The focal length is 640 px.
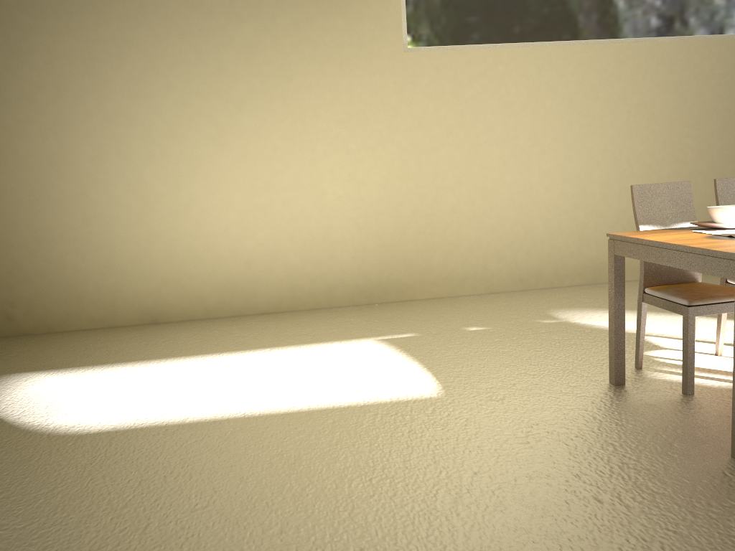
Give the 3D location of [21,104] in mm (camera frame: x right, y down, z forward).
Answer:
(-2822, -1398, 5198)

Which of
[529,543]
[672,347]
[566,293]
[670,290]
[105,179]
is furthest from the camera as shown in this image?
[566,293]

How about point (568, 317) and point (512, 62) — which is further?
point (512, 62)

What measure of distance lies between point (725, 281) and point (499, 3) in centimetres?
337

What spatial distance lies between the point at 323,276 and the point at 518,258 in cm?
183

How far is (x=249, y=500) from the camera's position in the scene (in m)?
2.35

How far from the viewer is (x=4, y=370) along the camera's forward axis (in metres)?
4.38

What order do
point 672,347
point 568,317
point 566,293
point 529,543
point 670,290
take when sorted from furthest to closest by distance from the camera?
1. point 566,293
2. point 568,317
3. point 672,347
4. point 670,290
5. point 529,543

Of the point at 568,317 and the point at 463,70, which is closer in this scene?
the point at 568,317

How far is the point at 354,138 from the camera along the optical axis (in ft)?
18.3

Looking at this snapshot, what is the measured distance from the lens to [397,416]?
308cm

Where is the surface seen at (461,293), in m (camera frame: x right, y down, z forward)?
(0.88, 0.17, 5.92)

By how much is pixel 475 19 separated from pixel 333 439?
430cm

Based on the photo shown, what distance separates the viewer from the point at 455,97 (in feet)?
18.6

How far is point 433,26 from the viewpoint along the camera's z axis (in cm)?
565

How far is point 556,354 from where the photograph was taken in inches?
154

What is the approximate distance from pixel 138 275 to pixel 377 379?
2.82 meters

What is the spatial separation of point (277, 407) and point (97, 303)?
9.58 feet

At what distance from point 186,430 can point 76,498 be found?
2.21 feet

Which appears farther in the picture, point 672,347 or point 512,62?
point 512,62

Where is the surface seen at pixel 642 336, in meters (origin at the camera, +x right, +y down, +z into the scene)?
(1.51, 0.34, 3.49)

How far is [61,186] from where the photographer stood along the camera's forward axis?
5.33m

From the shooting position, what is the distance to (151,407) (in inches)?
136
